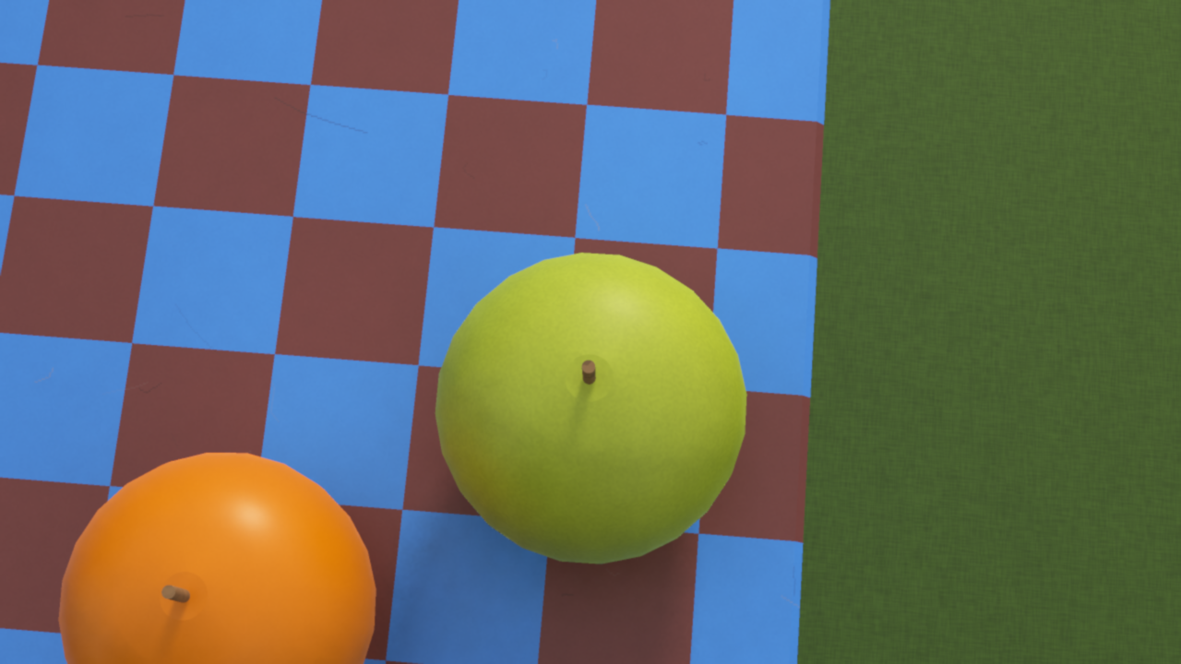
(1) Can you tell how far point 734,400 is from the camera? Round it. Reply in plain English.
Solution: From where the picture was taken, point 734,400 is about 31 cm away.
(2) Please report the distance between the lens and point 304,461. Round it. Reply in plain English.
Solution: In camera coordinates, point 304,461 has a depth of 35 cm.
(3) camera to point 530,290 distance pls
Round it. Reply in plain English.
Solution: From the lens, point 530,290 is about 31 cm away.
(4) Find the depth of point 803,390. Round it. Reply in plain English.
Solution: The range from the camera to point 803,390 is 36 cm.
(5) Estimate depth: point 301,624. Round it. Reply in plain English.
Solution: The picture puts point 301,624 at a depth of 30 cm.
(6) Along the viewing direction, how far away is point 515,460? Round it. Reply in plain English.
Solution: Looking through the camera, point 515,460 is about 30 cm away.
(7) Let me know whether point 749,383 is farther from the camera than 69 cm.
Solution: no
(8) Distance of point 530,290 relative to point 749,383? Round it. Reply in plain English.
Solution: Taking depth into account, point 749,383 and point 530,290 are 7 cm apart.
